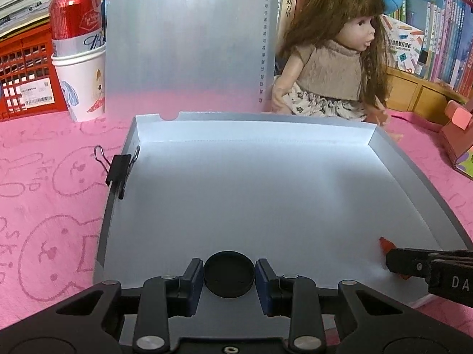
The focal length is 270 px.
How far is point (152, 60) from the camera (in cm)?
29.3
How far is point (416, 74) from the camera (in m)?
0.388
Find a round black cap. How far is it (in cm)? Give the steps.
Position in the image: (230, 275)
Edges: (229, 250), (229, 298)
Apparent size = 298 - 250 = 48 px
Physical size ≈ 3.0 cm
Distance from the camera = focal length × physical size / apparent size = 270 × 3.0 / 48 = 16.9 cm
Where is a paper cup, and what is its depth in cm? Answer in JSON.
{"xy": [81, 57], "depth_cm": 24.5}
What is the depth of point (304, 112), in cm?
35.7
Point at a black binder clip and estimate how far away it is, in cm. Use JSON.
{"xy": [119, 170], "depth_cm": 19.0}
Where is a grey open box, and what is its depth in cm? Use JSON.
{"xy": [423, 190], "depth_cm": 23.2}
